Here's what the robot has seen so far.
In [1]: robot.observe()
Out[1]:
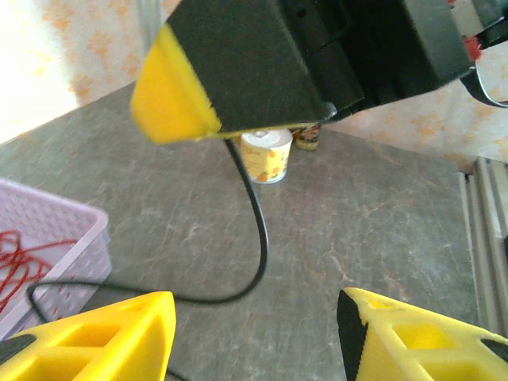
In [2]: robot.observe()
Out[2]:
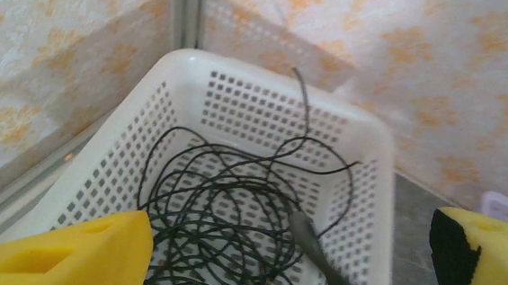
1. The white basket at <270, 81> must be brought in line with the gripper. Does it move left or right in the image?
right
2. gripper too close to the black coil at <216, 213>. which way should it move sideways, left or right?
right
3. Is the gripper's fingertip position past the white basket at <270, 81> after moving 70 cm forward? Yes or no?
yes
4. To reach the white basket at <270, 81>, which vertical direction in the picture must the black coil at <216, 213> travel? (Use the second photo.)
up
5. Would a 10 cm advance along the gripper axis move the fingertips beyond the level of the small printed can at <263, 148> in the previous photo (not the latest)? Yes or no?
no
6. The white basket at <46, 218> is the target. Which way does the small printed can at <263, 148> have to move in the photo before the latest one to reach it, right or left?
left
